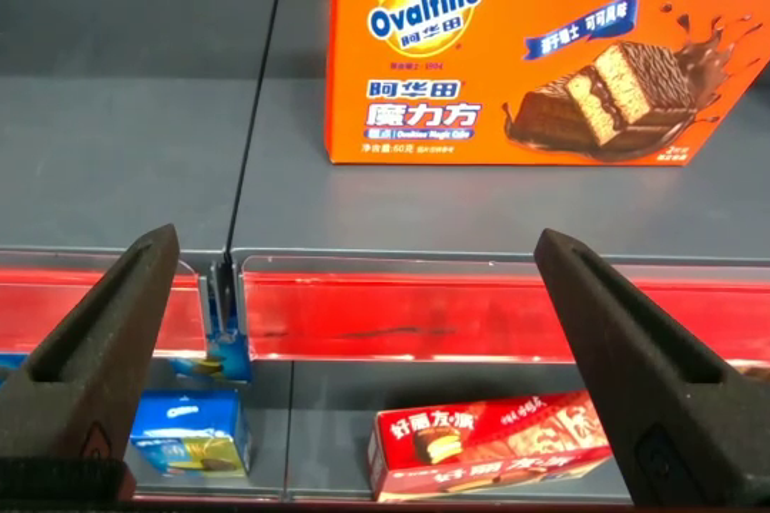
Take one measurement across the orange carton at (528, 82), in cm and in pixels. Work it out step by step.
Actual size ≈ 18.6 cm
Opposite edges: (328, 82), (749, 82)
Apparent size = 749 − 328 = 421 px
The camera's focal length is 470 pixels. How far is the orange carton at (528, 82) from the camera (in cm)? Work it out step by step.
Depth = focal length × actual size ÷ apparent size = 470 × 18.6 ÷ 421 = 20.8 cm
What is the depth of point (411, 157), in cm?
23.0
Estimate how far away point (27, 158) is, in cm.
23.6
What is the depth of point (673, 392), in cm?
7.5
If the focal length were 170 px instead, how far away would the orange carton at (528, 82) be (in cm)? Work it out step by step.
Depth = focal length × actual size ÷ apparent size = 170 × 18.6 ÷ 421 = 7.5 cm
